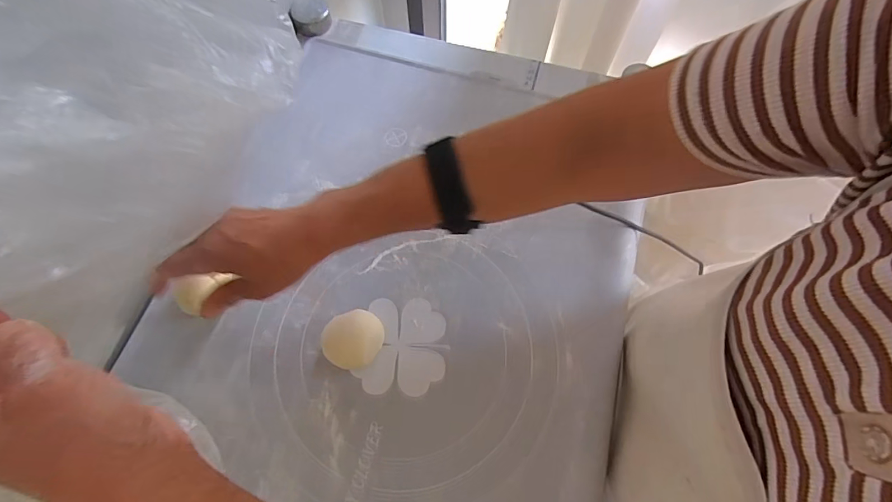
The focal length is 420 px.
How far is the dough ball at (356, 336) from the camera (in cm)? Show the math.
Edge pixels: (320, 339), (384, 339)
Physical size ~ 6.2 cm
Apparent size = 384 - 320 = 64 px
Depth = focal length * physical size / apparent size = 420 * 6.2 / 64 = 40.7 cm
